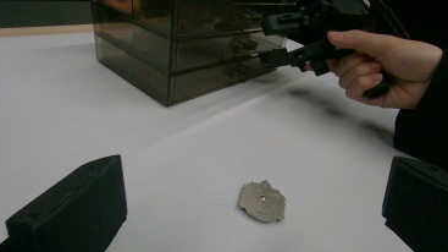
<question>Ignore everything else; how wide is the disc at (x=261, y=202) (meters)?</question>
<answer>About 0.037 meters</answer>
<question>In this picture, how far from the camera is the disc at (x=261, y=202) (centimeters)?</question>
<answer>About 19.7 centimeters</answer>
